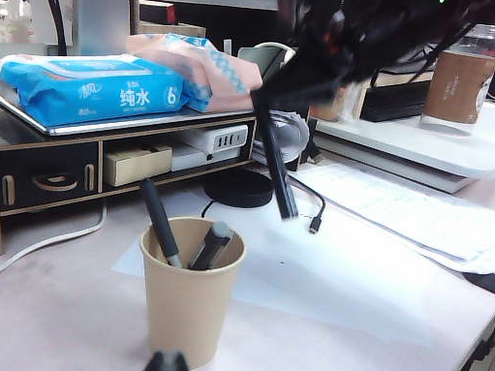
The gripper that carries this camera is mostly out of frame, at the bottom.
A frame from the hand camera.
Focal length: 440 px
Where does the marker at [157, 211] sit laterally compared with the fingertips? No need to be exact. Left by 0.03 m
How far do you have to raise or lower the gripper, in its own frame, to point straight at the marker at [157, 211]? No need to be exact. Down by 0.08 m
